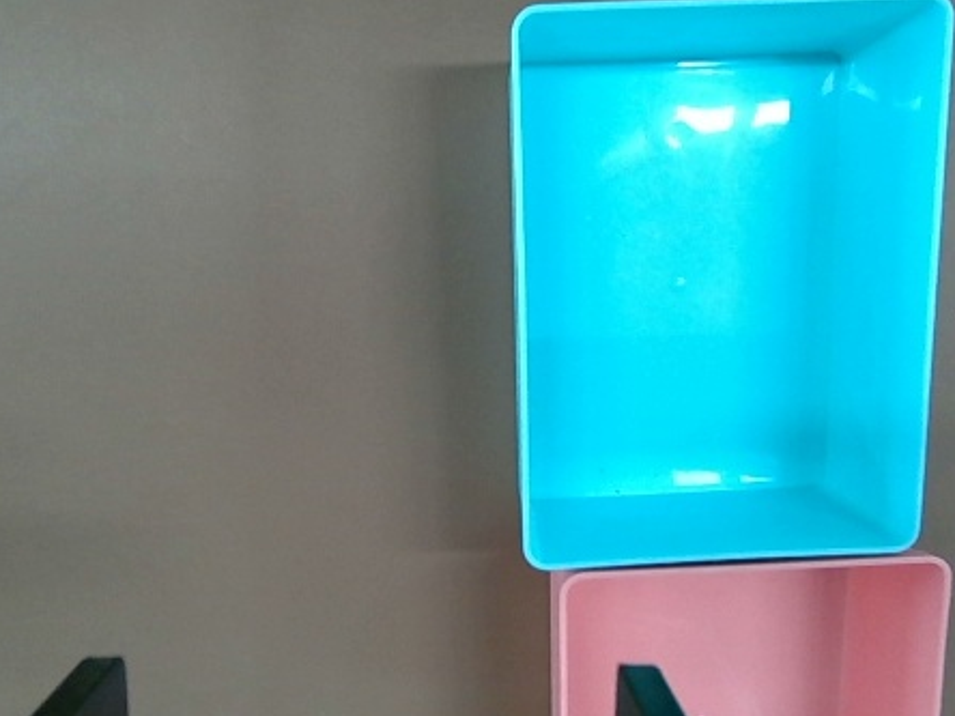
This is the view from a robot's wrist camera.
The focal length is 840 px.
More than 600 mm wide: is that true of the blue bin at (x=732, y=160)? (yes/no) no
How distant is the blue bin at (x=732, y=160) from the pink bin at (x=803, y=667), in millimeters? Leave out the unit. 375
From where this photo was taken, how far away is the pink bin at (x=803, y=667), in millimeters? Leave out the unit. 616
